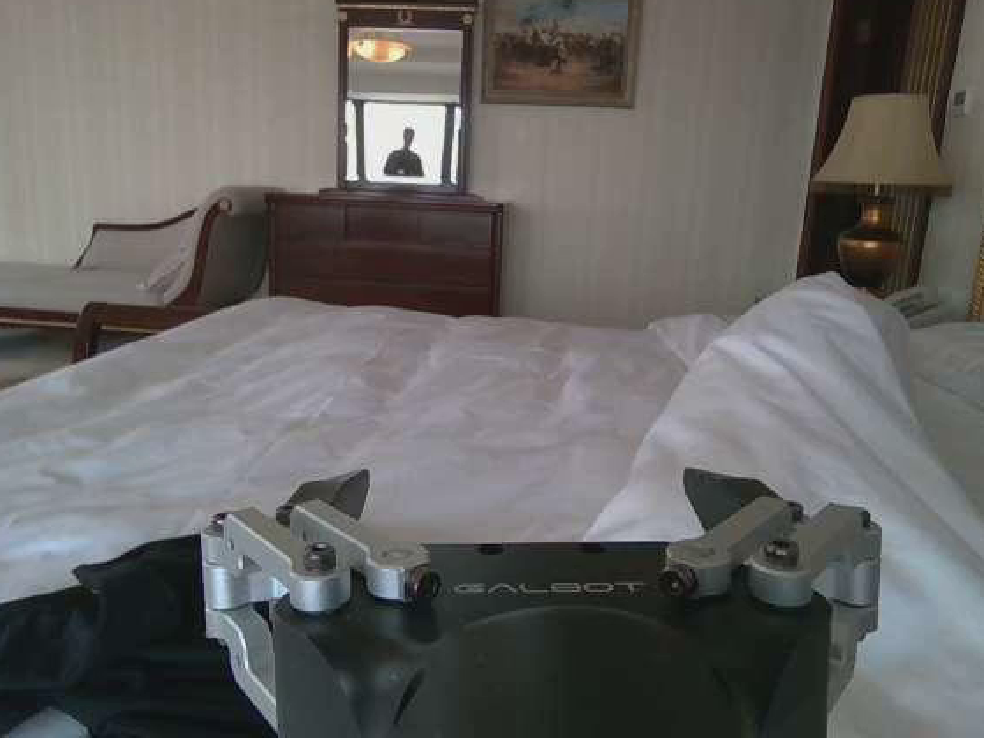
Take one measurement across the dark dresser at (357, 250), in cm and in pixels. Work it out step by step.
True size ≈ 112.9 cm
Endpoints: (271, 246), (501, 258)
Size in the image = √((501 - 271)² + (258 - 246)²) = 230 px
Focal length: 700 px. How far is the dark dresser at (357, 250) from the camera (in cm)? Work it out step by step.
Depth = focal length · true size / size in the image = 700 · 112.9 / 230 = 343.6 cm
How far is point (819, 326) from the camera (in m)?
0.584
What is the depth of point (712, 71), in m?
3.539
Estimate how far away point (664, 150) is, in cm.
363.0
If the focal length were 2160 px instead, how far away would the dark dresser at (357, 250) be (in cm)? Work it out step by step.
Depth = focal length · true size / size in the image = 2160 · 112.9 / 230 = 1060.3 cm
